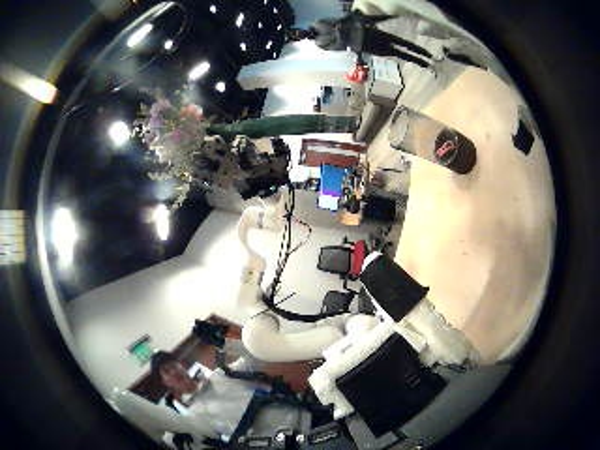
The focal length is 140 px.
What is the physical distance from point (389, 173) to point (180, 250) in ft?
13.768

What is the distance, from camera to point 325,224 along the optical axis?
2.794m

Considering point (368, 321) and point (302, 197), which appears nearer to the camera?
point (368, 321)

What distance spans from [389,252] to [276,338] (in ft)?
7.287

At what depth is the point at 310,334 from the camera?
0.322m

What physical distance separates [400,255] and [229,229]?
275.4 cm

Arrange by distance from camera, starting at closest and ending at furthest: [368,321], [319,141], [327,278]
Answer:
[368,321], [327,278], [319,141]

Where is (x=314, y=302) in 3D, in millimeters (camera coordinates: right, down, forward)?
(247, 1127, 1784)

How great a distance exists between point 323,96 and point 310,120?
4.801 metres

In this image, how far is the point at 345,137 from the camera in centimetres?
379.5

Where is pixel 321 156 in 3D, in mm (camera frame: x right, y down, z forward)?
(776, -1991, 4060)

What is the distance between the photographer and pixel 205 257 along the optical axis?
2.150m

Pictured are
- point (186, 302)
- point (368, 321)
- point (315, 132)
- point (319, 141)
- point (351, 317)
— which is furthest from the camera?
point (319, 141)

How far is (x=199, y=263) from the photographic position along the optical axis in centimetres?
204.7

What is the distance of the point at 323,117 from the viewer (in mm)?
178

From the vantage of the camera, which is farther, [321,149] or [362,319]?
[321,149]

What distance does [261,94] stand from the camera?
12.242 feet

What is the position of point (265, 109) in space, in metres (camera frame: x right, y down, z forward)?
(-1.060, -3.842, 3.984)

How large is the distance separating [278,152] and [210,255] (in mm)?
2487

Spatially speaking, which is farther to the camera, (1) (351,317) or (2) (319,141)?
(2) (319,141)

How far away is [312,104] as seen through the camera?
3669 mm

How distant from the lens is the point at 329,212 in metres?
2.656

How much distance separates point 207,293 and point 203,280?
0.271 meters
